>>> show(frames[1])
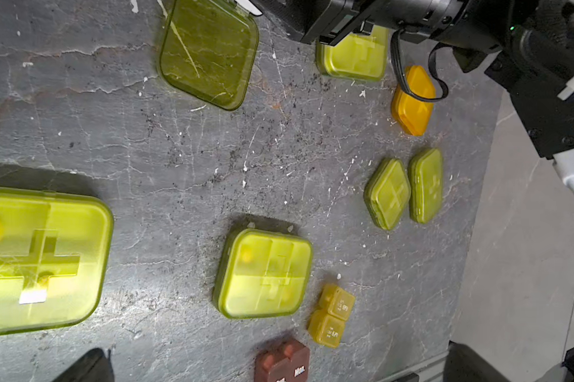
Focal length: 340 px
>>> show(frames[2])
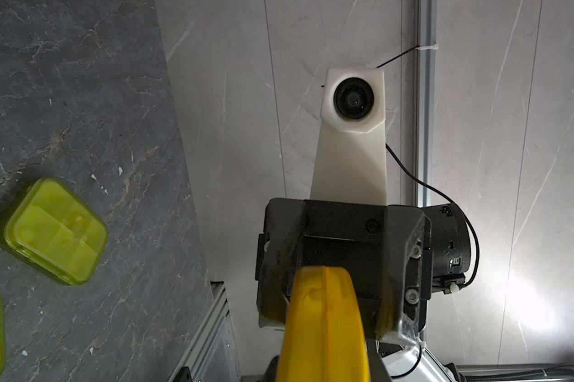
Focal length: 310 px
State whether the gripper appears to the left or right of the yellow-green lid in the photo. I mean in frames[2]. Right
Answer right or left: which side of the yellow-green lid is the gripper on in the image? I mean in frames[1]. Right
